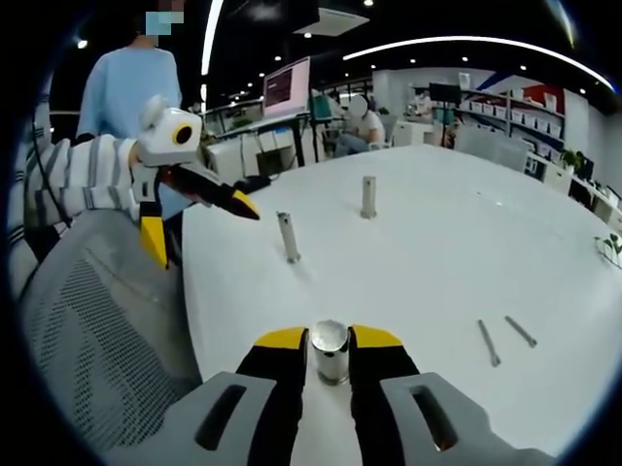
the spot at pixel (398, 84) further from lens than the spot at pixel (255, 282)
yes
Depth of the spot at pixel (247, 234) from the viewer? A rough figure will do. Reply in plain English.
Looks like 1 foot.
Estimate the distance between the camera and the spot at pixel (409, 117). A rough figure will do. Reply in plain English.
The camera is 13 feet from the spot at pixel (409, 117).
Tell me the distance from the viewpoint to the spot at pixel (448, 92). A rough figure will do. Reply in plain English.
I'd estimate 8 feet.
